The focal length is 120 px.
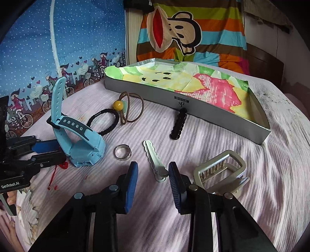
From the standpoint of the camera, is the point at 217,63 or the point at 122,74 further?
the point at 217,63

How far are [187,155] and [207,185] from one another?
4.7 centimetres

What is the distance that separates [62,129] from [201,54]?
4.452ft

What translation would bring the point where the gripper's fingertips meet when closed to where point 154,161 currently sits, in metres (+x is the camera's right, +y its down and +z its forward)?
(0.001, -0.006, 0.005)

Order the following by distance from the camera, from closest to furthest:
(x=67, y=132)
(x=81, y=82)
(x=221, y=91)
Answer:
1. (x=67, y=132)
2. (x=221, y=91)
3. (x=81, y=82)

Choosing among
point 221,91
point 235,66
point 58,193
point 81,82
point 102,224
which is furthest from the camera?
point 235,66

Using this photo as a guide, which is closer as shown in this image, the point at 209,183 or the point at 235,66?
the point at 209,183

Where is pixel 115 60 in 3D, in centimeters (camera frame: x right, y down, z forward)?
(-33.8, -67.3, 88.0)

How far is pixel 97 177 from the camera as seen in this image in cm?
11.1

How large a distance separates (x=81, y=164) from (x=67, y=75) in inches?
30.95

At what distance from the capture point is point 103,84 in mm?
253

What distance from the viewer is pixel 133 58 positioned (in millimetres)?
1176

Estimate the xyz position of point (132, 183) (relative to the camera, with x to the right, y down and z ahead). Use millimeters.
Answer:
(-16, 39, 90)

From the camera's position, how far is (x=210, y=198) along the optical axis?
0.220 feet

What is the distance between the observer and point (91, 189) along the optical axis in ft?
0.329

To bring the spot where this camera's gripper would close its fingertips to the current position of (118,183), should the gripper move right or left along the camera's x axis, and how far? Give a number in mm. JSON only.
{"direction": "left", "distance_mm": 28}

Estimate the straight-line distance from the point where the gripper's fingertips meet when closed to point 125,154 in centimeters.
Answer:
3.7

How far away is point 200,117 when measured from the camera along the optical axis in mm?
178

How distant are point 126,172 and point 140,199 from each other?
0.034m

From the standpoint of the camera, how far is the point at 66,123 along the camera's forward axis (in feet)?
0.338

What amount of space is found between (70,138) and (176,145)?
0.151 meters

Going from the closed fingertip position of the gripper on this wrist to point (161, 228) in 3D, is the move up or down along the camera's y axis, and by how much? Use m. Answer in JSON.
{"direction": "down", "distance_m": 0.048}

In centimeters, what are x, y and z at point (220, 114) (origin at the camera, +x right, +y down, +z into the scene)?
(9.9, -3.0, 15.4)

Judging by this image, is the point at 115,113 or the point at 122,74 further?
the point at 122,74

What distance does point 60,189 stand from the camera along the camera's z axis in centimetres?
9.3

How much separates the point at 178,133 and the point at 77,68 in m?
0.852

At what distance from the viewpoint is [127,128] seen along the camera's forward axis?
166 mm
